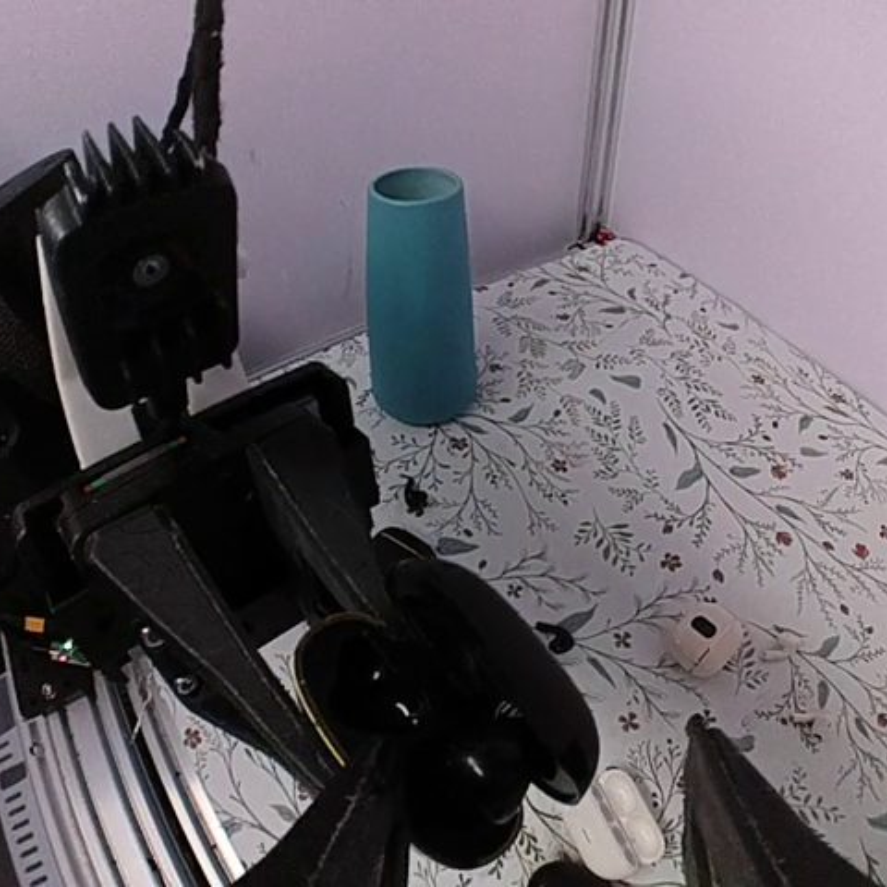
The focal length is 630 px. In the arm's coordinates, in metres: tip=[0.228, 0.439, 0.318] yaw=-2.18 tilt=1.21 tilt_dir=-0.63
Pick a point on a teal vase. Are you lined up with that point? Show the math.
Teal vase: at (418, 250)
Spot straight below the gripper: (543, 761)
Offset right in the picture ~ -0.077 m
Offset up in the picture ~ 0.380 m
Picture right, in the arm's axes = (cos(yaw), sin(yaw)) = (cos(-2.18), sin(-2.18)) = (-0.572, -0.820)
Picture up, in the arm's axes = (-sin(yaw), cos(yaw)) = (0.820, -0.572)
Move = offset right * picture right + offset up * picture up = -0.077 * (-0.572, -0.820) + 0.380 * (0.820, -0.572) = (0.356, -0.154) m
Goal = tip + move = (0.228, 0.439) + (0.356, -0.154) = (0.584, 0.285) m
Distance to move = sqrt(0.356**2 + (-0.154)**2) = 0.388 m
Lined up (within 0.02 m)? 0.388 >= 0.02, so no
